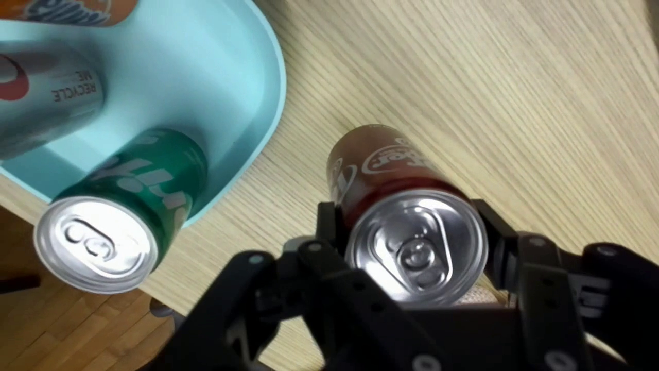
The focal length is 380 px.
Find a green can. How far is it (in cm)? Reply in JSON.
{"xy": [170, 170], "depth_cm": 22.3}
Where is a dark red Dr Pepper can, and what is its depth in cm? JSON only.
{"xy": [376, 159], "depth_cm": 16.7}
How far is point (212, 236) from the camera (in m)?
0.303
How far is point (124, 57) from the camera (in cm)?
24.7
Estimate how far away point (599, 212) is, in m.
0.317
